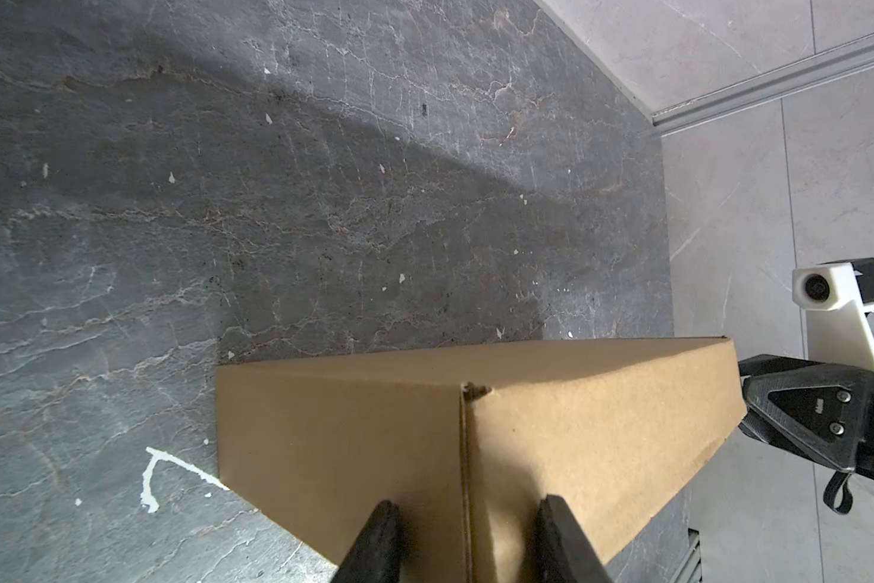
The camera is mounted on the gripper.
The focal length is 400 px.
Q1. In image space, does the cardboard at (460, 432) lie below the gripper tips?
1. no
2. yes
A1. 1

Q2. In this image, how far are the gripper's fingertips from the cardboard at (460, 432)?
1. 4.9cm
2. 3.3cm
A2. 2

